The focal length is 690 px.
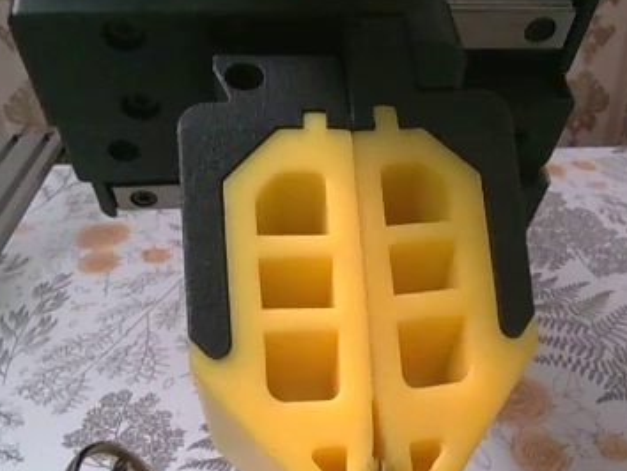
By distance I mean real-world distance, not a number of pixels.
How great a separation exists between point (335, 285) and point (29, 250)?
46.8 centimetres

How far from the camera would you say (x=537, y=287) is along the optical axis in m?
0.462

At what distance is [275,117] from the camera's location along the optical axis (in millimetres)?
107

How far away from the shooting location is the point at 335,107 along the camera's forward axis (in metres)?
0.109

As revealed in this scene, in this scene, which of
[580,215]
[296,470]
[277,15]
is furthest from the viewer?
[580,215]

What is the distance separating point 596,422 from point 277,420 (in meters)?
0.305

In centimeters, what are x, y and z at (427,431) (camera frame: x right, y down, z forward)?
(1.6, 2.8, 9.5)

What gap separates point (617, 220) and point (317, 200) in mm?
503

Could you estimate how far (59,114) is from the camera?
0.129 meters

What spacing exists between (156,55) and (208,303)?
0.152ft

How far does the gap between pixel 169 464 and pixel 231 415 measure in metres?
0.259

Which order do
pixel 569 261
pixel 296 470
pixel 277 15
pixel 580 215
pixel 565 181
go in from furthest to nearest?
pixel 565 181, pixel 580 215, pixel 569 261, pixel 277 15, pixel 296 470

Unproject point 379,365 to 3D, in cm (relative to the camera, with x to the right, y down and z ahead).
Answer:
(0.9, 1.8, 9.7)

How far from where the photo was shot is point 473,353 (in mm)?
98

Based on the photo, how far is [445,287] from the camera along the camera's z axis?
108 millimetres

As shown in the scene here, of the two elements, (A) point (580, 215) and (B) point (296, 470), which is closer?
(B) point (296, 470)

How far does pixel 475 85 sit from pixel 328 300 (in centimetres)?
6.4

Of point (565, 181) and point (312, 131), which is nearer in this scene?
point (312, 131)

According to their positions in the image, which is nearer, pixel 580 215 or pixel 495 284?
pixel 495 284

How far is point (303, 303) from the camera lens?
107mm

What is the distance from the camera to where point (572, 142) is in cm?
77.9

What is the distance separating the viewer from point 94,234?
0.540 m

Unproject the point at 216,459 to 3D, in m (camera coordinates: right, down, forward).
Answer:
(-0.047, 0.109, 0.334)
